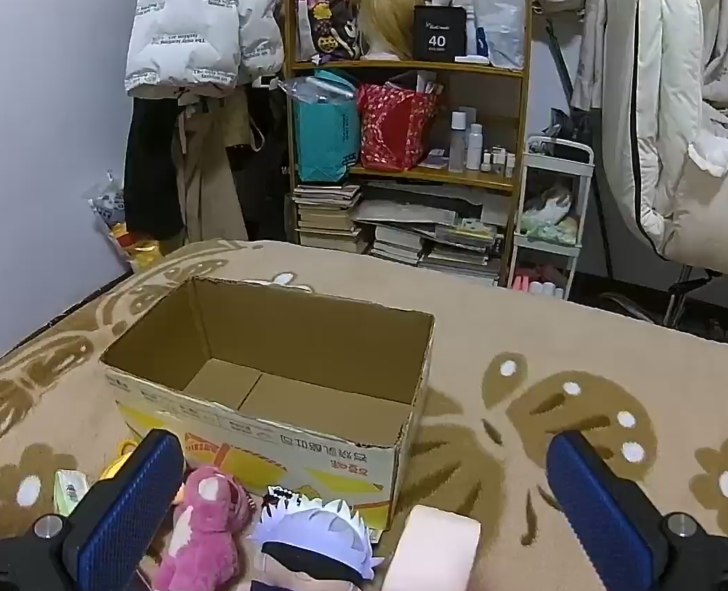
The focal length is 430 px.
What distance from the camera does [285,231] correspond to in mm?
1472

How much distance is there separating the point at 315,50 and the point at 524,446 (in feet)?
3.805

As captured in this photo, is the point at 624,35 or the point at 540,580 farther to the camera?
the point at 624,35

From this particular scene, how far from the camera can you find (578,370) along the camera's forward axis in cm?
45.1

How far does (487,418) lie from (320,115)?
0.989 metres

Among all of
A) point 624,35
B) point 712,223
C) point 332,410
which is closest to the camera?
point 332,410

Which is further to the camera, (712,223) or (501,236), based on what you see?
(501,236)

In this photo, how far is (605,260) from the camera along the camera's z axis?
4.380 ft

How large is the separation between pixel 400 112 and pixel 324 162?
26.5 centimetres

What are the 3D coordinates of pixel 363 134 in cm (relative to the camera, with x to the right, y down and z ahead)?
(-0.1, -46.6, 118.9)

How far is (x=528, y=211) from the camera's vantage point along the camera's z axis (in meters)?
1.142

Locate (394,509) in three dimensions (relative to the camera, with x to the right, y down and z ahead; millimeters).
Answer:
(23, 164, 301)

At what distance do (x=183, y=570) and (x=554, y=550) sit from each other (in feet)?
0.876

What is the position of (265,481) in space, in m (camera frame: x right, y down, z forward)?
(-0.074, 0.139, 0.297)

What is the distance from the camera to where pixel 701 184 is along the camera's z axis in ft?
1.812

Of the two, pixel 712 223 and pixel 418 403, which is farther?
pixel 712 223

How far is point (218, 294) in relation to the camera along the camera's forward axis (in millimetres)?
403

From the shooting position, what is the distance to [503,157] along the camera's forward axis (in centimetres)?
116.5

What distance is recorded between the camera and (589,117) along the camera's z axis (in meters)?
1.021

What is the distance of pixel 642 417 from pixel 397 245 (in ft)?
3.301

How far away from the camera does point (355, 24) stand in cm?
110.4

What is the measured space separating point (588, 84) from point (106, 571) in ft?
4.536

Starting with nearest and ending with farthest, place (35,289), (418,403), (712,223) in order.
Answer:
(418,403) < (712,223) < (35,289)
